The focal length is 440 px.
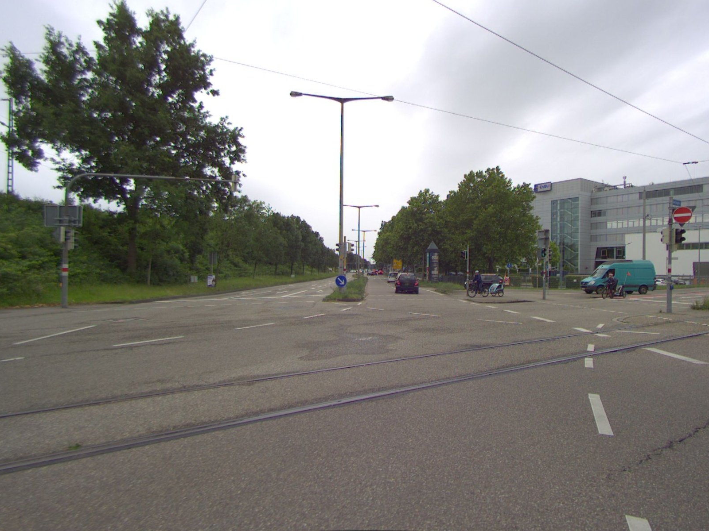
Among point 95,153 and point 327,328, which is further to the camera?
point 95,153

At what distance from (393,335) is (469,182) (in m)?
55.5

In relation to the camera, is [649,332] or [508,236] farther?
[508,236]

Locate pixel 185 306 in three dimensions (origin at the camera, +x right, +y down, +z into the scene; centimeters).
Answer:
(-625, 146, 1645)

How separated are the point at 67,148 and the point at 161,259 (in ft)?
39.5

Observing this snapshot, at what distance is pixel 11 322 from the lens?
11824mm

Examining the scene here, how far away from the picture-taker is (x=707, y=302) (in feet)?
58.8

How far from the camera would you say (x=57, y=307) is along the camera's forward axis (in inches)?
652

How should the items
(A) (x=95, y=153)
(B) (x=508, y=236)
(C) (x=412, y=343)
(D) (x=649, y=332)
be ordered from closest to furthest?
1. (C) (x=412, y=343)
2. (D) (x=649, y=332)
3. (A) (x=95, y=153)
4. (B) (x=508, y=236)

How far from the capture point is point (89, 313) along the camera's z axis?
46.1 ft

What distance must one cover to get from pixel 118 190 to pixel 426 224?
36474mm

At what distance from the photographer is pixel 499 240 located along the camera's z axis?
183 ft

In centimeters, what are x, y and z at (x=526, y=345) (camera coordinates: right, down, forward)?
(317, 142, 792)

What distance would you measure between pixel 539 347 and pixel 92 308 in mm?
15500

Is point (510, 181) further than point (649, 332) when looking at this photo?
Yes

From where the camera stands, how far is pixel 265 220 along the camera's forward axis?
59776 mm

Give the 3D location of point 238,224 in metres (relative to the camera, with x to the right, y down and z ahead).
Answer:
(-12.36, -4.22, 47.23)

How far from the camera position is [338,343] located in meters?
8.19

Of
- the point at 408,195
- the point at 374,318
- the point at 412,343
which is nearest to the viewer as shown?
the point at 412,343

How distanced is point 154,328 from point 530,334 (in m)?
8.53

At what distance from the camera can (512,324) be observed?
35.6ft

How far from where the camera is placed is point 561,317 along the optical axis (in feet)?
40.6

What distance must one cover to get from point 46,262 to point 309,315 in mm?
18345
